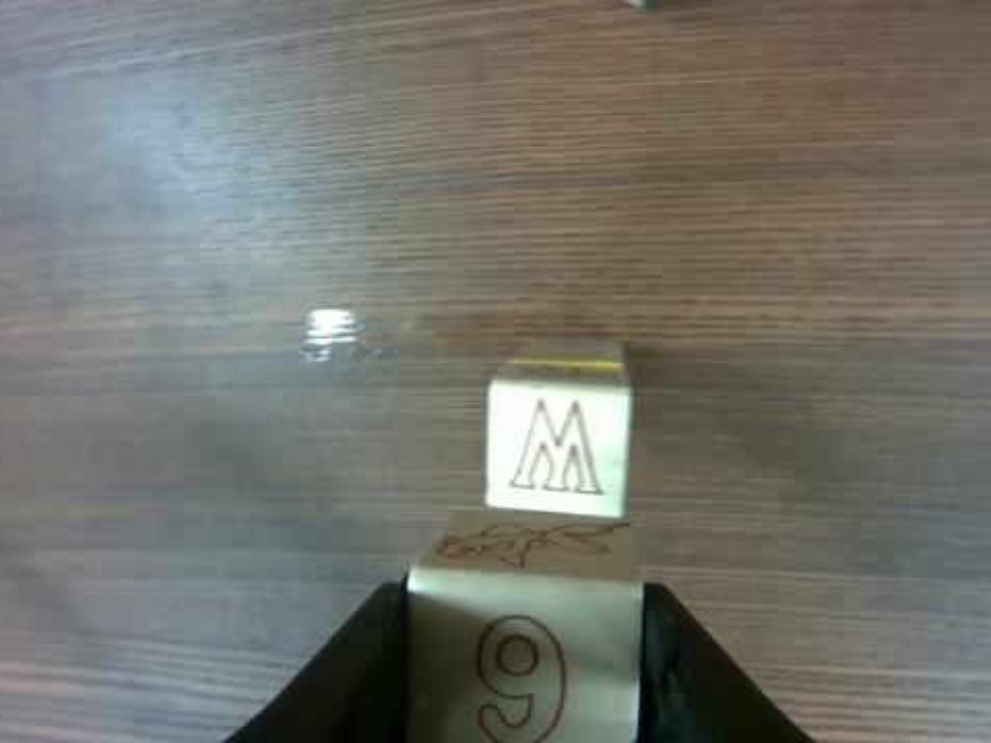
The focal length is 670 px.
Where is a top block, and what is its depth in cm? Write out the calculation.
Location: (560, 391)
Edges: (490, 423), (628, 430)
Span in the image = √((628 - 490)² + (430 - 423)²) = 138 px
True span ≈ 3.0 cm
Depth = focal length · true span / span in the image = 670 · 3.0 / 138 = 14.6 cm
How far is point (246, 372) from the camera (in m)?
0.250
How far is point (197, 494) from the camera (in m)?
0.261
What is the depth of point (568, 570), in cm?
9.0
